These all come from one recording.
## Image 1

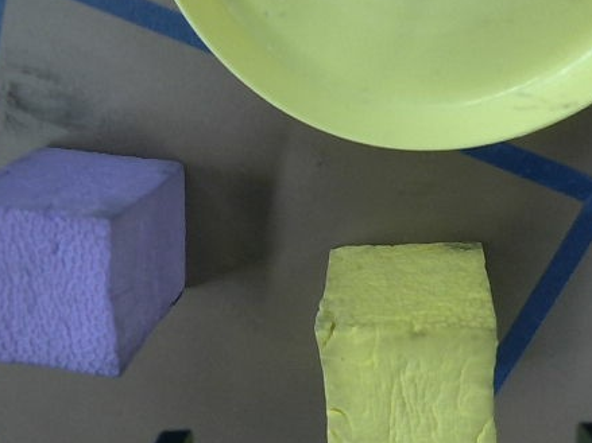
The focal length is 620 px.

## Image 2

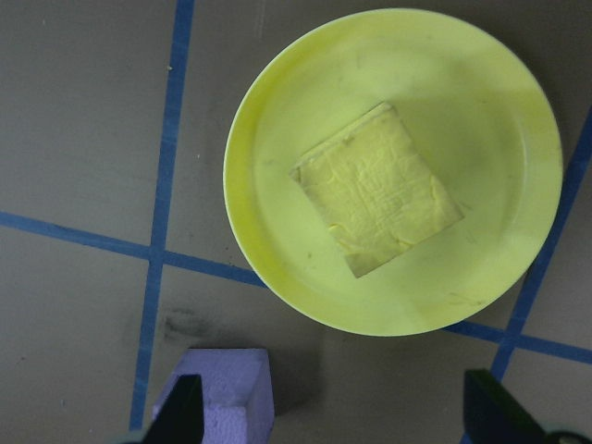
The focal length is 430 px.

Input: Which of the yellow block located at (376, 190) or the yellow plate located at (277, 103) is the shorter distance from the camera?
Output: The yellow block.
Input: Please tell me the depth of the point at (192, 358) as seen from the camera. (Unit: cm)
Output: 28.9 centimetres.
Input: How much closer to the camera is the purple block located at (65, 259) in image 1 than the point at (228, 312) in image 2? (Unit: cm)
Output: 9.1 centimetres.
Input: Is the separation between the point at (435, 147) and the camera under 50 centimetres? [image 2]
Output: Yes.
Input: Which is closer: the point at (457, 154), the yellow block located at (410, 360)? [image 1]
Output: The yellow block located at (410, 360).
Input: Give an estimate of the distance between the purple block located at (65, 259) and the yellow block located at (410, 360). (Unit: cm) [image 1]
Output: 11.2 centimetres.
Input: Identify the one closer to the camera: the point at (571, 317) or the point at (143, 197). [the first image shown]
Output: The point at (143, 197).
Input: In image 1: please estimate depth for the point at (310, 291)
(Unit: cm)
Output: 26.0 centimetres.
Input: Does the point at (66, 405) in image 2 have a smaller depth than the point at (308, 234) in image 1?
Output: No.
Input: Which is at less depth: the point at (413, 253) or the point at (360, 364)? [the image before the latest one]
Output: The point at (360, 364).
